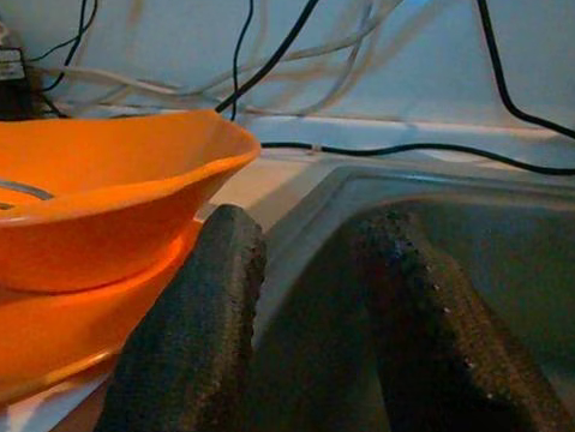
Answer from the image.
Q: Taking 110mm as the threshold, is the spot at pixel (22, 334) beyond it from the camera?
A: yes
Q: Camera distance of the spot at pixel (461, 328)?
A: 6.7cm, roughly.
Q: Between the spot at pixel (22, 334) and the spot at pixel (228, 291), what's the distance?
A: Around 15.6cm.
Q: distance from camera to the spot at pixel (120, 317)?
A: Somewhere near 20.0cm.
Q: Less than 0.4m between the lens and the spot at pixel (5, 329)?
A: yes
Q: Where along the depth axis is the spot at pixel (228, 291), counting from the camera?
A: The camera is 7.2cm from the spot at pixel (228, 291).
